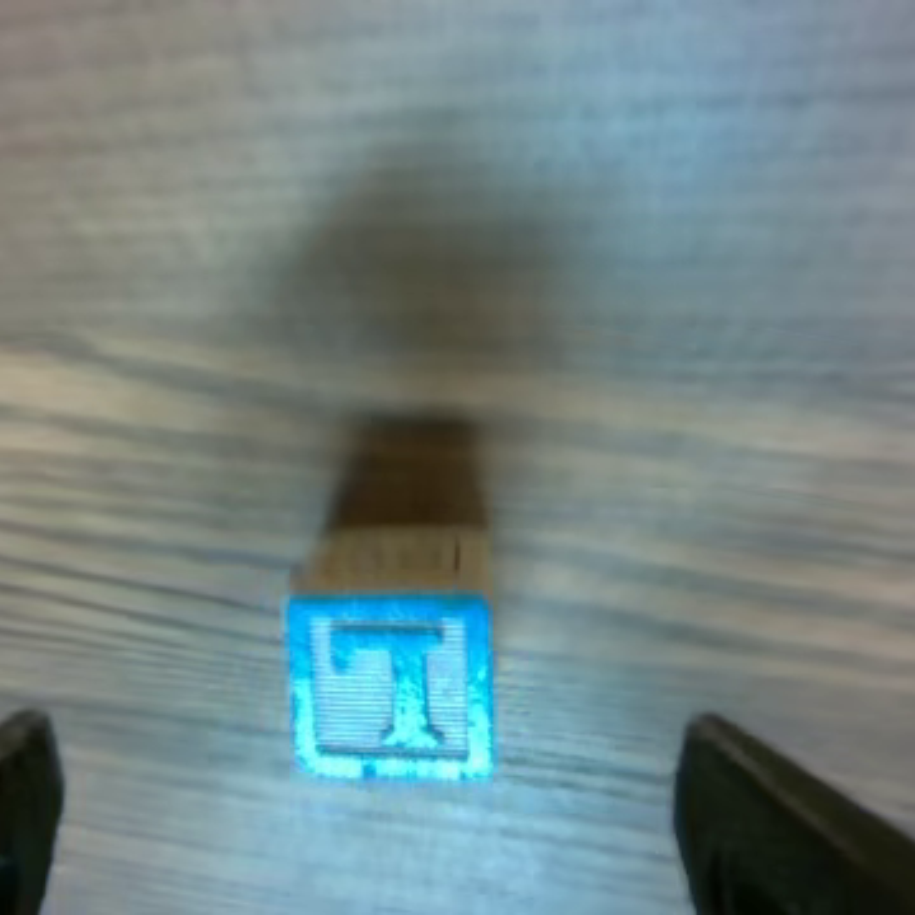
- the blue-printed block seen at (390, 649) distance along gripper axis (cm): 2.2
